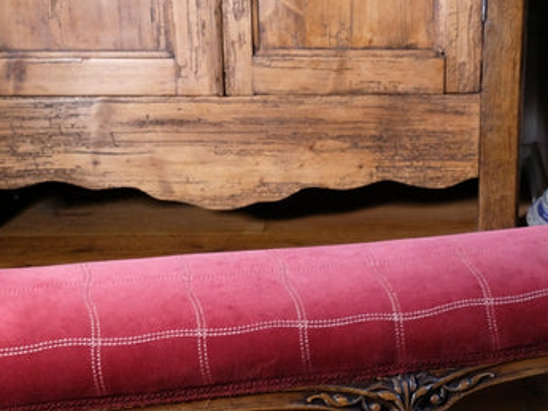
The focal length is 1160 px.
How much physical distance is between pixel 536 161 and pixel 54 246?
4.14 feet

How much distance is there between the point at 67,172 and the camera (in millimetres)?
2599

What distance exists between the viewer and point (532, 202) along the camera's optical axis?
9.02ft

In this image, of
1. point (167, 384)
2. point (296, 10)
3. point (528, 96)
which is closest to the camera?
point (167, 384)

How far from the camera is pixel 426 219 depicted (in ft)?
9.05

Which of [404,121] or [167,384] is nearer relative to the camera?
[167,384]

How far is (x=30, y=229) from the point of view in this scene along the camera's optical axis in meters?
2.80

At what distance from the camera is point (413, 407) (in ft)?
5.53

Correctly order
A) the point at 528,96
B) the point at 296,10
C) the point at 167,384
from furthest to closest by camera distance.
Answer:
the point at 528,96, the point at 296,10, the point at 167,384

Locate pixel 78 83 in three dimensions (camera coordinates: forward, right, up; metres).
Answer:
(2.54, -0.41, 0.26)

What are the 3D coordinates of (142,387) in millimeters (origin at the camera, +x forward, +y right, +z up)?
(1605, -182, -253)

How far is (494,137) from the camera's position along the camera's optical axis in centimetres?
249

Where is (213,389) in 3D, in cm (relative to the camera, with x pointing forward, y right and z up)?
(163, -9, -26)

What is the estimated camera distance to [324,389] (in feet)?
5.48

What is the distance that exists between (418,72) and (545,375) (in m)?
0.79

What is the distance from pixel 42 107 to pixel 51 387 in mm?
1095

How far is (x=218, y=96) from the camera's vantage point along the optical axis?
2.52 meters

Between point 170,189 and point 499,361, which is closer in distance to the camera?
point 499,361

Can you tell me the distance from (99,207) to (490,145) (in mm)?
1025

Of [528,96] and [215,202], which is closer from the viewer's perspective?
[215,202]

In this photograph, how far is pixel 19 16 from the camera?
2525 mm

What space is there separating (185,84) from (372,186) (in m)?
0.73

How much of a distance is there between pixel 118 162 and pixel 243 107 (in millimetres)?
303
